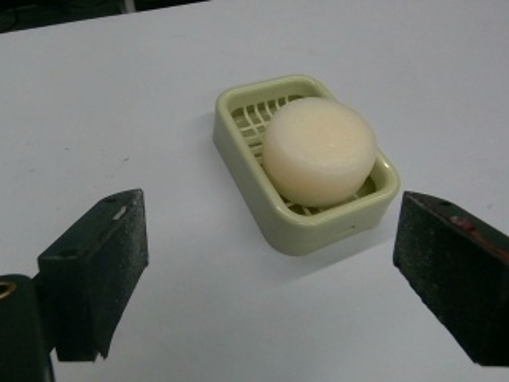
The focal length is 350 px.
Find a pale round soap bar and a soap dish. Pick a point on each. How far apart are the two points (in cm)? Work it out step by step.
Pale round soap bar: at (320, 147), depth ~ 19.1 cm
Soap dish: at (301, 228), depth ~ 18.7 cm
Difference in the image plane ~ 4.6 cm
Depth difference = 19.1 - 18.7 = 0.4 cm
Total distance = sqrt(difference in the image plane**2 + depth difference**2) = sqrt(4.6**2 + 0.4**2) = 4.6 cm
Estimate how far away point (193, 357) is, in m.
0.17
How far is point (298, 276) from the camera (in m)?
0.20
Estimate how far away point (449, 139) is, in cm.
27.8
